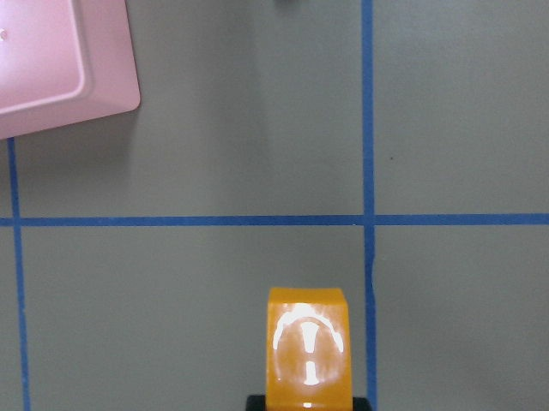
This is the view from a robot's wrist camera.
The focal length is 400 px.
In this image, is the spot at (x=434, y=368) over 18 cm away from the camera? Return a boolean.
True
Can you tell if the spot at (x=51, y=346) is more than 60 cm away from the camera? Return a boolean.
False
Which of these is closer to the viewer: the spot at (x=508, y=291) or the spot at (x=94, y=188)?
The spot at (x=508, y=291)
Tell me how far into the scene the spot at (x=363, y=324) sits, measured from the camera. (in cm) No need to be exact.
~38 cm
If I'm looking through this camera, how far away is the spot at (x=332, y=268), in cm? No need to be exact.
~38 cm
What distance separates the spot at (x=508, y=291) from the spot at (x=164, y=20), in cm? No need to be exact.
~42 cm
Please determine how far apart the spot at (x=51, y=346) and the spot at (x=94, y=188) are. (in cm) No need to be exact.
~19 cm
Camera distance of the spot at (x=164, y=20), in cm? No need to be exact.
~40 cm
